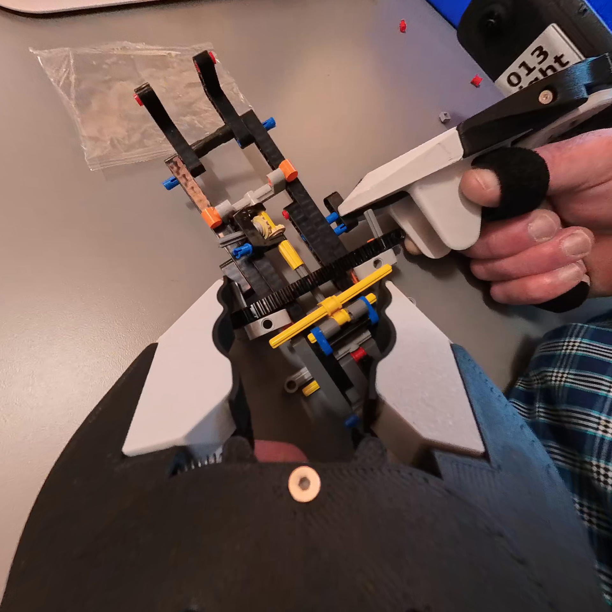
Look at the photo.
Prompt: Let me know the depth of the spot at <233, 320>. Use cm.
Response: 12.9 centimetres

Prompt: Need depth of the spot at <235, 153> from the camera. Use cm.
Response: 17.8 centimetres

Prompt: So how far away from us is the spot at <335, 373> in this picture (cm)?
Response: 12.8 centimetres

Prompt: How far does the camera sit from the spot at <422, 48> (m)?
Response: 0.268 metres

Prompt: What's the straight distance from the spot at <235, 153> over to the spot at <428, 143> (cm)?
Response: 12.3 centimetres

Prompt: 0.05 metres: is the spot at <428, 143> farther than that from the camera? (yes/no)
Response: yes

